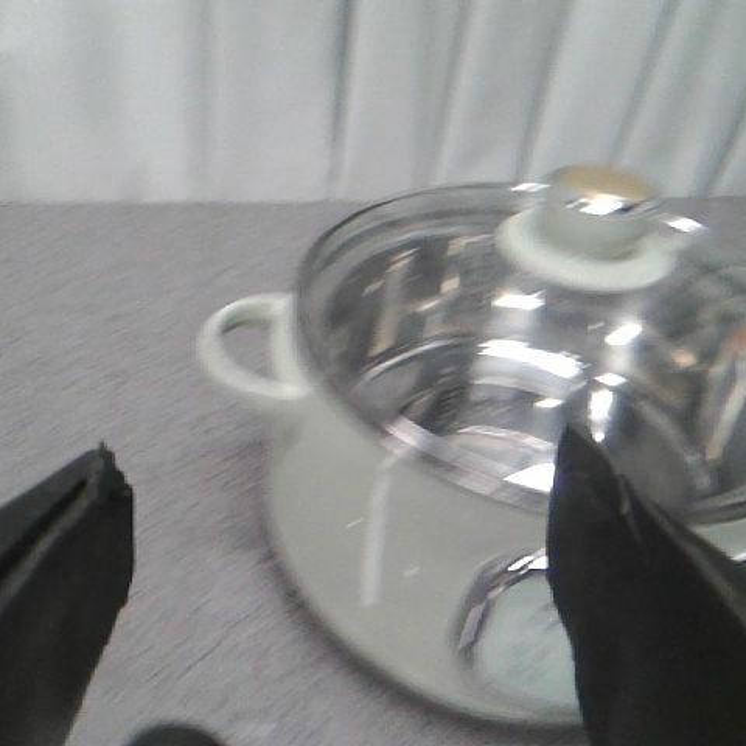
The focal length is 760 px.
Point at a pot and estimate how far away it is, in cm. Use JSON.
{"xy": [379, 443], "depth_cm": 26.4}
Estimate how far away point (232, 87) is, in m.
0.63
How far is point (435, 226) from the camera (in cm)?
40.7
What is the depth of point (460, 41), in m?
0.65
